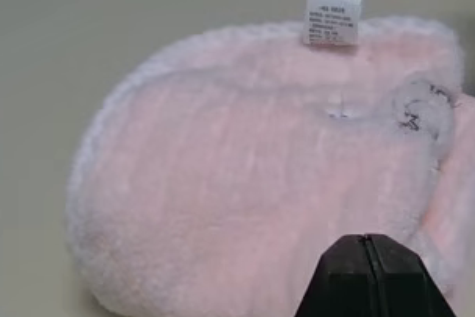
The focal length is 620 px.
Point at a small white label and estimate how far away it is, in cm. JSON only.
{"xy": [332, 13], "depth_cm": 27.2}
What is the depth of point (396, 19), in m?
0.282
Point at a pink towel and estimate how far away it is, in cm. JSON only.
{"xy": [249, 146], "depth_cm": 22.2}
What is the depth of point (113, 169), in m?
0.217
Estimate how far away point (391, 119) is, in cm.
23.5
